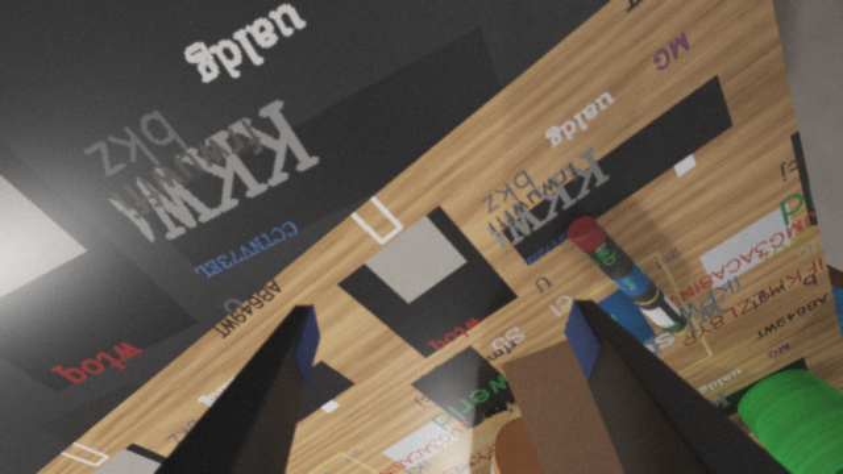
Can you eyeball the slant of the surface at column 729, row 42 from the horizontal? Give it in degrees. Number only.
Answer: 0
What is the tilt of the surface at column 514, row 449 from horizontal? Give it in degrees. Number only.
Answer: 90
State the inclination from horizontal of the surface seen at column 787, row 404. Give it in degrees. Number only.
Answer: 84
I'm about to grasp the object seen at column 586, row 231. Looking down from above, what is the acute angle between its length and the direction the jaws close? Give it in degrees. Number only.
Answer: 43
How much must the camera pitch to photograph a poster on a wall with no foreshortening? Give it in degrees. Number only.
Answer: 61
